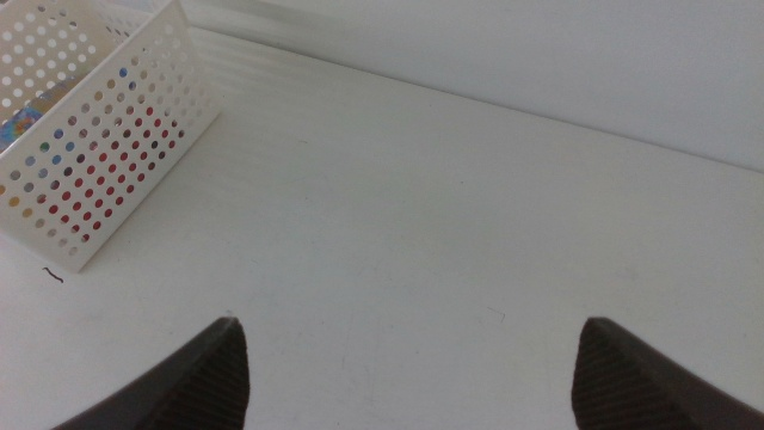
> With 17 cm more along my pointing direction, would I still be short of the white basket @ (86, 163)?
yep
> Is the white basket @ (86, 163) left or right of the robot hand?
left
